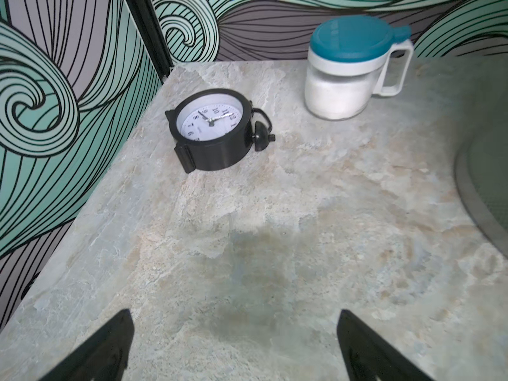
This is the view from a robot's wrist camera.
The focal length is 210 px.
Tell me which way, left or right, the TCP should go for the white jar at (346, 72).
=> right
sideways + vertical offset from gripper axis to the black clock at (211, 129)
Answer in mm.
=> left by 26, up by 38
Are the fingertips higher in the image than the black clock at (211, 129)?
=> no
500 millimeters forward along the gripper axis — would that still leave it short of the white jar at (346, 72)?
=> no
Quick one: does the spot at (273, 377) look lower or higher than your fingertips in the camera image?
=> lower
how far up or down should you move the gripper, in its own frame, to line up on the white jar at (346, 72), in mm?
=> up by 95
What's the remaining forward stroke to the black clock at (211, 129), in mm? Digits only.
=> 211
